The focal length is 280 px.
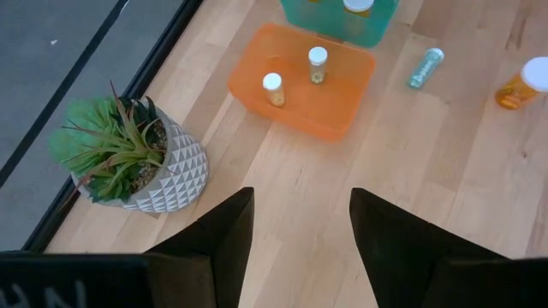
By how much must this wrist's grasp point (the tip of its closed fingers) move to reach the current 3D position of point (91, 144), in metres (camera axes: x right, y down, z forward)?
(-0.209, -0.032, 0.185)

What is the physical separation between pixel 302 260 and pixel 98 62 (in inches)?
70.91

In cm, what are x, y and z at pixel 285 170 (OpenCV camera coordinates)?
(1.4, 2.1, 42.0)

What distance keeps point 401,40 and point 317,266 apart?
1.260 feet

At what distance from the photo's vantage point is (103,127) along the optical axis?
30.4 centimetres

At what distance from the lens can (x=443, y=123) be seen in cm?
40.9

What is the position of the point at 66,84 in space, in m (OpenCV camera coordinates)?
(-1.238, -0.426, 1.616)

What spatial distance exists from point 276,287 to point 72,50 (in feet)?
6.56

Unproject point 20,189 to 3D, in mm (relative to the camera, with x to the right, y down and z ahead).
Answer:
(-1352, 175, 1452)

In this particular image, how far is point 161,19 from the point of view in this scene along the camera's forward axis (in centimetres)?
166.4

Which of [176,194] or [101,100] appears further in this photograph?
[176,194]

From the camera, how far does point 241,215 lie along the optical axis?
84 mm

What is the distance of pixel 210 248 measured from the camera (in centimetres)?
6.4

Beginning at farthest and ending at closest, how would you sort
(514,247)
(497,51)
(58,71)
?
(58,71) → (497,51) → (514,247)

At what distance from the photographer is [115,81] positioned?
1573 millimetres

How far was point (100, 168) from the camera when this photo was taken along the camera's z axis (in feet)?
0.92

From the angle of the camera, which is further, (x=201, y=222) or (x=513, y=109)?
(x=513, y=109)

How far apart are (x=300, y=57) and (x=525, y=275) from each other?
45.3 centimetres

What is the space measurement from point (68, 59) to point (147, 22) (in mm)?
529

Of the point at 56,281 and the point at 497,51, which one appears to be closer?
the point at 56,281

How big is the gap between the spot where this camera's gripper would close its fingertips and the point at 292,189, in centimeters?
30.3

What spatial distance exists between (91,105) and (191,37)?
26.6cm

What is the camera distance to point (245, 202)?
92mm

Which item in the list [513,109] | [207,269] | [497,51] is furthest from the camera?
[497,51]

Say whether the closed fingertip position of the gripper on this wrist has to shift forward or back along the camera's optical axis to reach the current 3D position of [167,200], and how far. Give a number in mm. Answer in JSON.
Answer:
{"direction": "forward", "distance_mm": 248}

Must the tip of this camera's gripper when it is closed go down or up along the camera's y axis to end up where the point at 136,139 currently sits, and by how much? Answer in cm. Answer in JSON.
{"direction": "up", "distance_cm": 3.8}

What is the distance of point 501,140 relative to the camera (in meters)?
0.39
